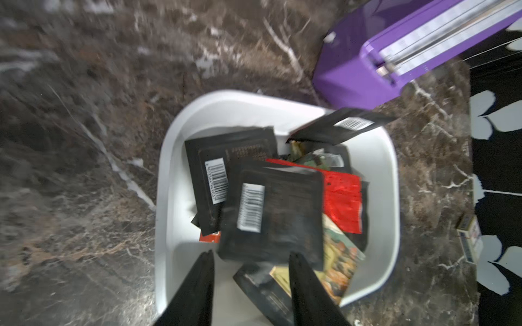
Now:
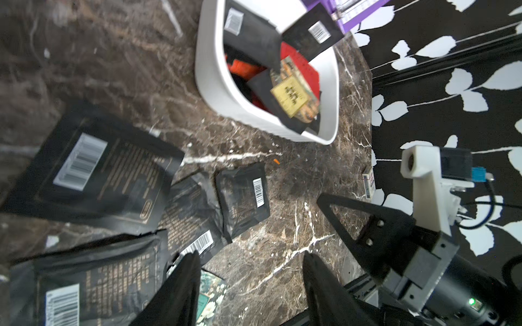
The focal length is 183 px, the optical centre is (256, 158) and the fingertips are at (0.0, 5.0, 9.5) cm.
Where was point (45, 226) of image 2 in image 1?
out of view
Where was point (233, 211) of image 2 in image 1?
out of view
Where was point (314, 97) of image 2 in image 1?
[348, 243]
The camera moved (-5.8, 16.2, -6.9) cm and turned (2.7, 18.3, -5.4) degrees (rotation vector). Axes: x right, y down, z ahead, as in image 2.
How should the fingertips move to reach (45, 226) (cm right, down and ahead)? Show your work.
In image 1: out of view, so can't triangulate
Depth by eye ≈ 12.0 cm
Right of the camera ≈ -13.8 cm
Down from the camera ≈ 4.3 cm
From the fingertips = (right, down, depth) - fingertips = (-13.8, 4.3, 12.0) - (0.0, 5.0, 9.5) = (-13.8, -0.7, 2.5) cm
Between the fingers? no
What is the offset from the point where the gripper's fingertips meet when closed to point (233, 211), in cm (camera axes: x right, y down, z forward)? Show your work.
In image 1: out of view, so can't triangulate
Depth by eye ≈ 22.4 cm
Right of the camera ≈ -2.7 cm
Down from the camera ≈ 6.1 cm
From the fingertips = (right, down, depth) - fingertips = (-2.7, 6.1, 22.4) - (0.0, 5.0, 9.5) = (-2.7, 1.1, 12.9) cm
Between the fingers? no
